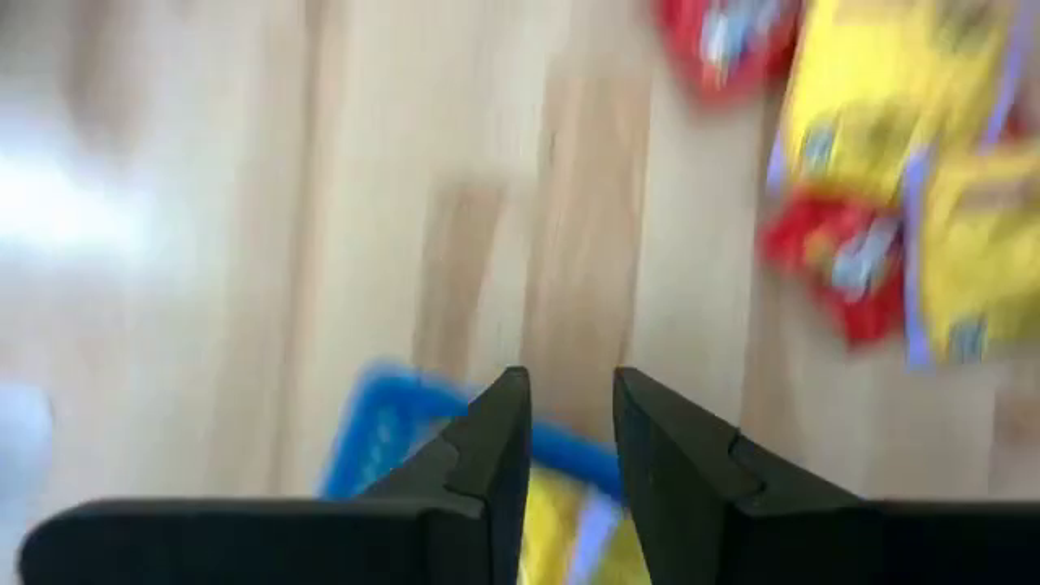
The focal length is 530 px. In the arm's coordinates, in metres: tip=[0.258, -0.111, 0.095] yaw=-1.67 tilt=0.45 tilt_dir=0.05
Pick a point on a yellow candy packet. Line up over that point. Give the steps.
Yellow candy packet: at (907, 64)
Going straight down, the gripper lands at: (569, 369)
Offset right in the image ≈ 0.116 m
Offset up in the image ≈ 0.104 m
Image right, in the arm's axes = (cos(yaw), sin(yaw)) = (cos(-1.67), sin(-1.67)) = (-0.099, -0.995)
Image up, in the arm's axes = (-sin(yaw), cos(yaw)) = (0.995, -0.099)
Move = offset right · image right + offset up · image up = 0.116 · (-0.099, -0.995) + 0.104 · (0.995, -0.099) = (0.092, -0.126) m
New position = tip + move = (0.258, -0.111) + (0.092, -0.126) = (0.350, -0.237) m
Distance to move = √(0.092² + (-0.126)²) = 0.156 m
Already lined up (within 0.02 m)? 0.156 ≥ 0.02, so no
